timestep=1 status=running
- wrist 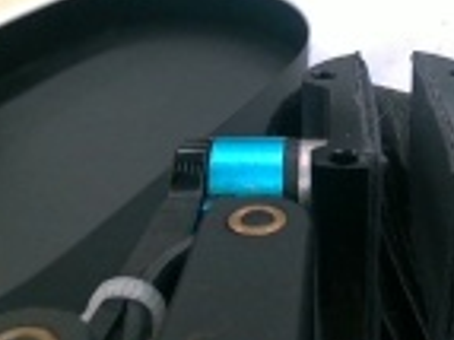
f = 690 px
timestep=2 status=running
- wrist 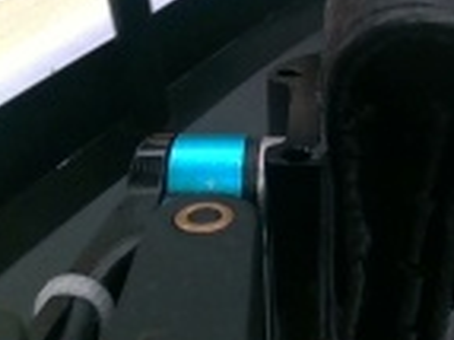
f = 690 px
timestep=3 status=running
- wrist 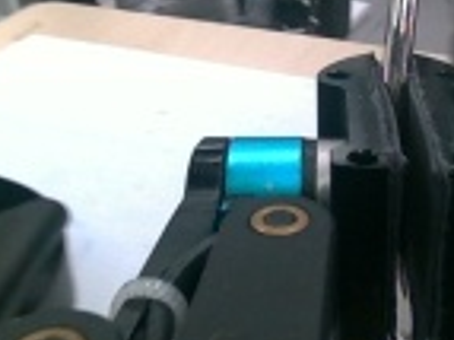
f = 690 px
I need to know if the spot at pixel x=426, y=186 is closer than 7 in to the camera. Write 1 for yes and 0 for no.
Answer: 1
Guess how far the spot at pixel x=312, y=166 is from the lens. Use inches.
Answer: 3.4 in
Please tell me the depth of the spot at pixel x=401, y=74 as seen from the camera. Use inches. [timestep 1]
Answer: 14.6 in
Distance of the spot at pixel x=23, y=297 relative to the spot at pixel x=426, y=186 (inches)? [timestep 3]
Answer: 8.6 in
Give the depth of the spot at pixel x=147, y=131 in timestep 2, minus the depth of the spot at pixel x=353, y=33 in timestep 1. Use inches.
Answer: -7.4 in
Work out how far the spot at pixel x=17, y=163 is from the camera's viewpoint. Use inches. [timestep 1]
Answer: 12.9 in
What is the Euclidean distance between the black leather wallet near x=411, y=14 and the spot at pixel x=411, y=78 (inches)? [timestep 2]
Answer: 0.3 in
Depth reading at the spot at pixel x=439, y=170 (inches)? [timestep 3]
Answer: 3.1 in
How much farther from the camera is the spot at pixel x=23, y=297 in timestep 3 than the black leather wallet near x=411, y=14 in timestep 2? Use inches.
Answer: 8.0 in
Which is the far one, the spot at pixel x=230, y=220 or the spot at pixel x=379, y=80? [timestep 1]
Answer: The spot at pixel x=379, y=80
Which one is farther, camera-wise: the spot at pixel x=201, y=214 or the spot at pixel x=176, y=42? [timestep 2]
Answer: The spot at pixel x=176, y=42
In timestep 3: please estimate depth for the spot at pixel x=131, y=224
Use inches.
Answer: 14.4 in
